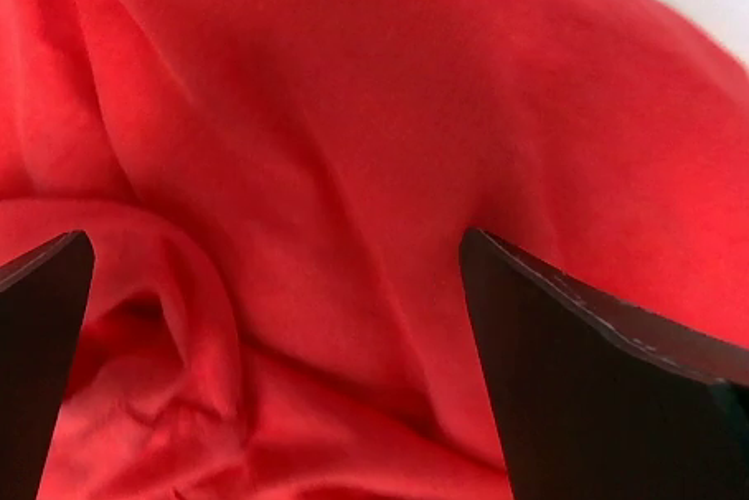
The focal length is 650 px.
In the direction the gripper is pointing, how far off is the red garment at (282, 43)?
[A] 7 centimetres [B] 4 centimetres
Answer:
B
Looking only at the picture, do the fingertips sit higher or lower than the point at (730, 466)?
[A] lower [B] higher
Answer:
B
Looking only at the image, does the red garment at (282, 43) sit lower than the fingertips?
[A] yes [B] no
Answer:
B
